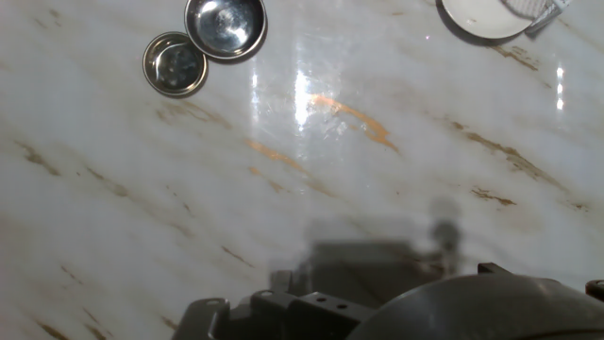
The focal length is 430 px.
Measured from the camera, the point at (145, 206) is 43 cm away.
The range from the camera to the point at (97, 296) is 43 cm.
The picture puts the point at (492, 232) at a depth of 43 cm.
